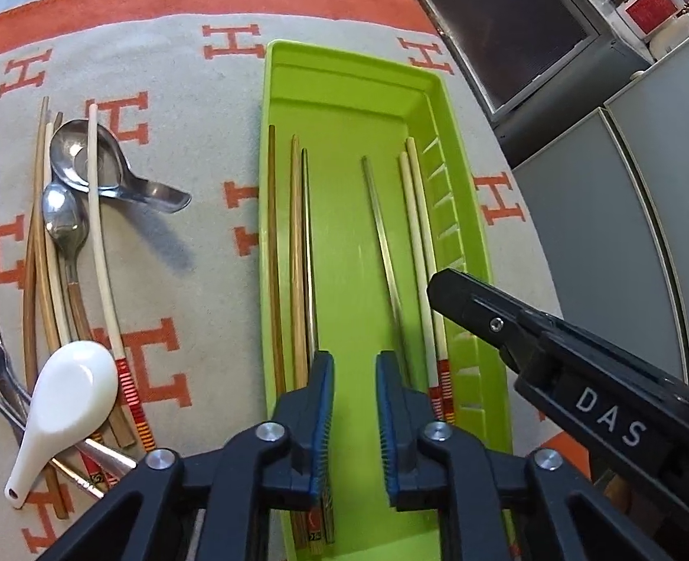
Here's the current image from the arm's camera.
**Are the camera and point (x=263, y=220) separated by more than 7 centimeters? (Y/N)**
Y

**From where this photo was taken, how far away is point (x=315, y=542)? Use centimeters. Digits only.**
15.2

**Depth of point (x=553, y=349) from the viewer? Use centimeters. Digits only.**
8.3

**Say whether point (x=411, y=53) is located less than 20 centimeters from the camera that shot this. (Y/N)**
N

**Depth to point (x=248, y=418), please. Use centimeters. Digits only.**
16.7

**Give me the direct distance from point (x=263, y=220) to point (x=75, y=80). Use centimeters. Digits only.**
19.4

